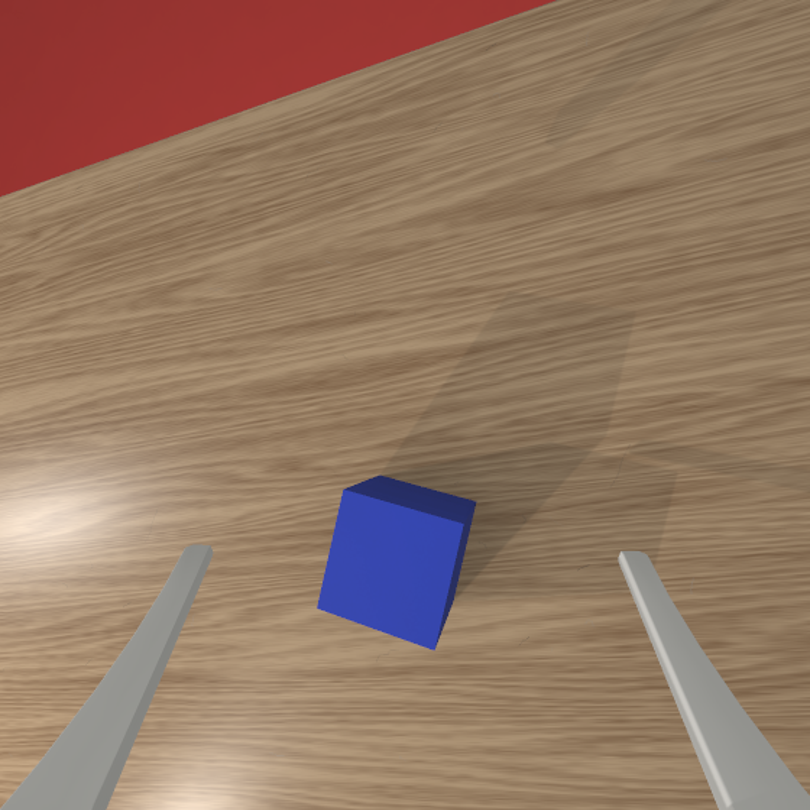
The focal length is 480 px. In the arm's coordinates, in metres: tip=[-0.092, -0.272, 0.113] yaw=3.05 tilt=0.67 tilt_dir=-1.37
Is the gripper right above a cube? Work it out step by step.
Cube: at (397, 559)
Spot straight below the gripper: (428, 534)
Gap right in the picture: about -0.009 m
Gap up in the picture: about -0.008 m
Picture right, in the arm's axes = (cos(yaw), sin(yaw)) = (cos(3.05), sin(3.05)) = (-0.996, 0.091)
Picture up, in the arm's axes = (-sin(yaw), cos(yaw)) = (-0.091, -0.996)
Move = gap right * picture right + gap up * picture up = -0.009 * (-0.996, 0.091) + (-0.008) * (-0.091, -0.996) = (0.010, 0.007) m
Goal = tip + move = (-0.092, -0.272) + (0.010, 0.007) = (-0.082, -0.265) m
Length of the move = sqrt(0.010^2 + 0.007^2) = 0.012 m
Lined up (within 0.02 m)? 0.012 < 0.02, so yes
